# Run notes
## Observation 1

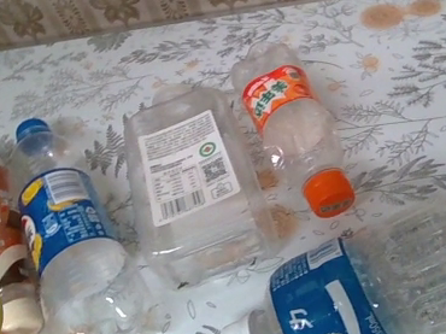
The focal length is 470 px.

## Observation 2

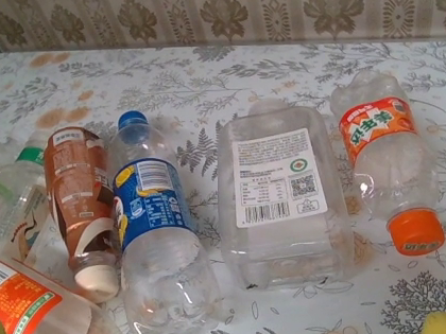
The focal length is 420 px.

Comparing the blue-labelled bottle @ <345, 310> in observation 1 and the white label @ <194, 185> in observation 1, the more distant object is the white label.
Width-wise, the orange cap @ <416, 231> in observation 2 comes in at 3 cm.
